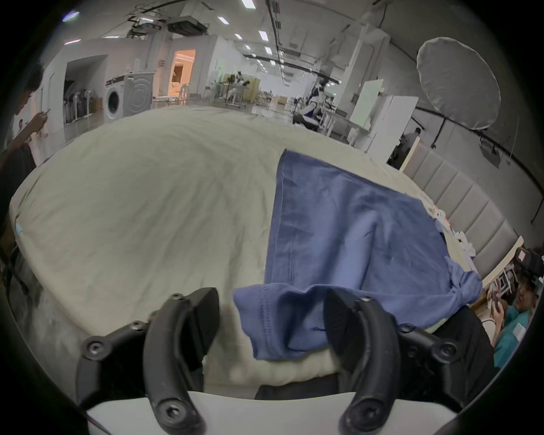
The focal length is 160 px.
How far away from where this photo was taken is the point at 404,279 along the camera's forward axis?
0.546ft

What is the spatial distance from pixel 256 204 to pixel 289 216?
48 millimetres

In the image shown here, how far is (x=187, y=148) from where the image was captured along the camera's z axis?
297 millimetres

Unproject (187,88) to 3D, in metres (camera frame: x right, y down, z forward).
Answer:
(-3.195, -4.883, 4.182)

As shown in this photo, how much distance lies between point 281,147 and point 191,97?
6963mm

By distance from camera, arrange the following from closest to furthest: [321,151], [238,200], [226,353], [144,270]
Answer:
[226,353]
[144,270]
[238,200]
[321,151]

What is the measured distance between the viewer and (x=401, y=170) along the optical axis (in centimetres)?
111.0

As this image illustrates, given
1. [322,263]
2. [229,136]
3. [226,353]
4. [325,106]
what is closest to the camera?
[226,353]

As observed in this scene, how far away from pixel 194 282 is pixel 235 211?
100 mm

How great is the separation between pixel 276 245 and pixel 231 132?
1.413 feet

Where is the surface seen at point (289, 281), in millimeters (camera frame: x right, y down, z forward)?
(16, 60, 144)

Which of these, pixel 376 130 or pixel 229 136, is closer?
pixel 229 136

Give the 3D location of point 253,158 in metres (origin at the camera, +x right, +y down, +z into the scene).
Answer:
(-0.040, -0.128, 0.328)

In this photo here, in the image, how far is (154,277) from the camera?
0.360 feet

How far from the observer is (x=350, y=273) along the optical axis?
0.160 metres

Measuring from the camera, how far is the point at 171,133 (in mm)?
354

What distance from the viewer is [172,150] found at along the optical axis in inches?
10.98

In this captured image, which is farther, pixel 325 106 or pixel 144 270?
pixel 325 106

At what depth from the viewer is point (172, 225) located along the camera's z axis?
0.154 meters

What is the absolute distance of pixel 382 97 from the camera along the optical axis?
2.561 meters

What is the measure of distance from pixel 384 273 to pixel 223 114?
0.857 m

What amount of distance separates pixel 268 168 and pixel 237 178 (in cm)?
8.1

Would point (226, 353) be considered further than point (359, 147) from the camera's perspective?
No
